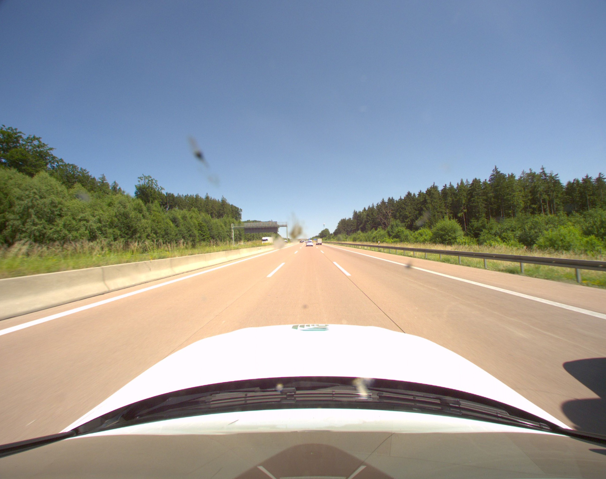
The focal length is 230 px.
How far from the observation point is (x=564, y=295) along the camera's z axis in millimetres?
5784

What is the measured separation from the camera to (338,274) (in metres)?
10.0

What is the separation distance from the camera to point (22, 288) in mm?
5183

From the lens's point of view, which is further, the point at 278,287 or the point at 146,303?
the point at 278,287

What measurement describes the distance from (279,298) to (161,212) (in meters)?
68.5

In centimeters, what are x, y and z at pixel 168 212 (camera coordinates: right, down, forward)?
(-4445, -804, 7244)

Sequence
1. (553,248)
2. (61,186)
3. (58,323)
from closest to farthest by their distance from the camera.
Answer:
(58,323), (553,248), (61,186)

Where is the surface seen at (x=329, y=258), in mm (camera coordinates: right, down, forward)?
(1864, 1665, 18905)

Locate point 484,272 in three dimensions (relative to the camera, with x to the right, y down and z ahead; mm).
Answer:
(7606, 1471, 9748)

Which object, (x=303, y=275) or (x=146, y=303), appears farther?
(x=303, y=275)

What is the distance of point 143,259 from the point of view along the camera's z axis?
940 centimetres

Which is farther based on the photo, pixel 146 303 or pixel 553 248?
pixel 553 248

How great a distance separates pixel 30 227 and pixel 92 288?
3814cm

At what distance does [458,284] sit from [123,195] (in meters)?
69.5

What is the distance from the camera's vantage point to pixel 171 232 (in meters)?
62.2

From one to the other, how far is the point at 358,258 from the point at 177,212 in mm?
68616

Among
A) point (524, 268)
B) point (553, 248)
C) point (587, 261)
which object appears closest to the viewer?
point (587, 261)

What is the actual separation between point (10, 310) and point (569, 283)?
1500 centimetres

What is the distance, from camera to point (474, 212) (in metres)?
79.0

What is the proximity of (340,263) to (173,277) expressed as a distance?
30.8 feet

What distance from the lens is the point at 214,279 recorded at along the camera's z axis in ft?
30.3

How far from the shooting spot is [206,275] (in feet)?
34.7

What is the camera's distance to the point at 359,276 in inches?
371
